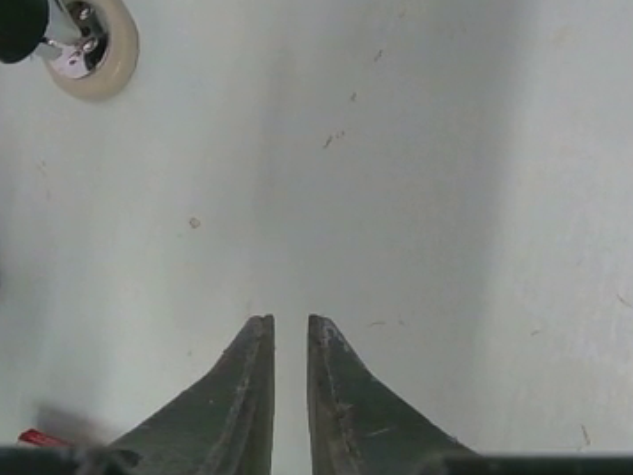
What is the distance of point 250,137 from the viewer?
0.782 ft

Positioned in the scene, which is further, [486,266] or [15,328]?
[15,328]

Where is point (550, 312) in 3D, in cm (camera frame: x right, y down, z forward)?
(6.9, 2.2, 20.7)

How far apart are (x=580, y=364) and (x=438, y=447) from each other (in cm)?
14.0

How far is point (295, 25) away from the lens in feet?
0.760

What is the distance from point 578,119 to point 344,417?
0.478 ft

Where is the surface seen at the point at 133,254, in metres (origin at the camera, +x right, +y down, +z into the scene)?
(-0.068, 0.006, 0.256)

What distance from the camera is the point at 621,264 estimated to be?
7.87 inches

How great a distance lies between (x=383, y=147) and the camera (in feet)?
0.730

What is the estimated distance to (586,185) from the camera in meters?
0.203

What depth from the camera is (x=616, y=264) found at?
200mm

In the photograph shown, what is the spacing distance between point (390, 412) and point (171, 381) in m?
0.175

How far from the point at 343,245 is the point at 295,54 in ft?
0.216

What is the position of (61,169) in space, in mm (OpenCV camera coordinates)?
(-99, -26, 265)

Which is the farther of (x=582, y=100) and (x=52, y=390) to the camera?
(x=52, y=390)

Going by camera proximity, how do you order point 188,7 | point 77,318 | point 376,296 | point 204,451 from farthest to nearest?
point 77,318, point 188,7, point 376,296, point 204,451

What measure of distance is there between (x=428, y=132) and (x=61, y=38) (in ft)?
0.421

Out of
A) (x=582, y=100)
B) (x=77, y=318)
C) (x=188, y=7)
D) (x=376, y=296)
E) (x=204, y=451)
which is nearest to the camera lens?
(x=204, y=451)

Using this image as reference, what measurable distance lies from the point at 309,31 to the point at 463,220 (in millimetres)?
80

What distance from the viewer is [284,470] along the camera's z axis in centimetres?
23.8

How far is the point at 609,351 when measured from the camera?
0.202 metres

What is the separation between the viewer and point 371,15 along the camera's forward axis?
0.731 ft
